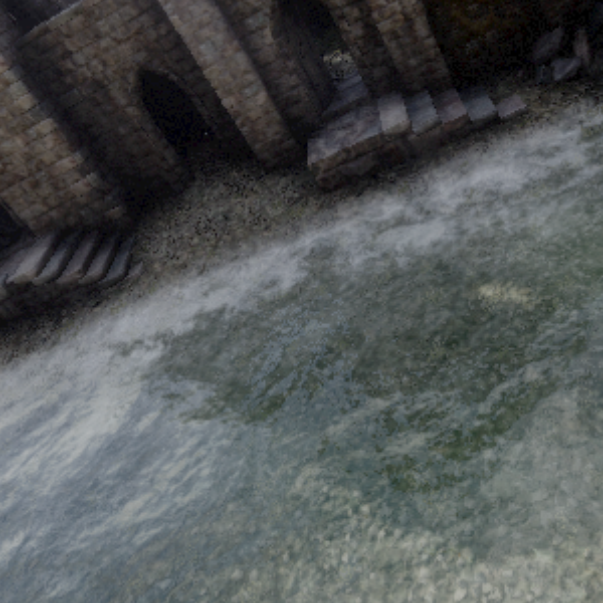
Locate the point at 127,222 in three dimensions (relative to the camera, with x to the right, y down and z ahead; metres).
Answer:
(-5.55, -2.69, 21.12)

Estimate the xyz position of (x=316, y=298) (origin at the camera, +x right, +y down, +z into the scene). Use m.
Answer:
(0.41, -0.15, 15.66)

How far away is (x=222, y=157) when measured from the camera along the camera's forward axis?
21.6 meters

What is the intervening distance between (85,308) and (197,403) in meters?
6.40

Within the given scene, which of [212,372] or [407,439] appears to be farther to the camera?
[212,372]

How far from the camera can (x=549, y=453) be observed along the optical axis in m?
10.1

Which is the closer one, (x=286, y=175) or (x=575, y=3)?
(x=575, y=3)

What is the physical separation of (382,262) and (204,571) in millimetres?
7479

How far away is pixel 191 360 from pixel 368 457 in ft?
20.0

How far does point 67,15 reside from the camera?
18.2 m

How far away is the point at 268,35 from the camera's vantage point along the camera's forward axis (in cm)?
1754

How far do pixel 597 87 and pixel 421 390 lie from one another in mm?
9627

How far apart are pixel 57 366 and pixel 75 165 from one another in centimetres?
607

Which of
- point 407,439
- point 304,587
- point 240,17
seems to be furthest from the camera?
point 240,17

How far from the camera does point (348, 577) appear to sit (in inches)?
407

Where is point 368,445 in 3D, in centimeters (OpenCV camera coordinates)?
(126, 251, 1196)

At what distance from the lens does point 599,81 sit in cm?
1566

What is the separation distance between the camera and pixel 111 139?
20.6 metres

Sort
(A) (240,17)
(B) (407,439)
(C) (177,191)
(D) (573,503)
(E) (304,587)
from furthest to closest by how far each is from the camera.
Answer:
(C) (177,191) > (A) (240,17) > (B) (407,439) > (E) (304,587) > (D) (573,503)

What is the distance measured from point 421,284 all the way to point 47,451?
32.0 ft

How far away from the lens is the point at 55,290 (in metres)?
19.9

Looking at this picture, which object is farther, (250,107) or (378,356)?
(250,107)

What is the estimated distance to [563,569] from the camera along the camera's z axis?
29.0 feet
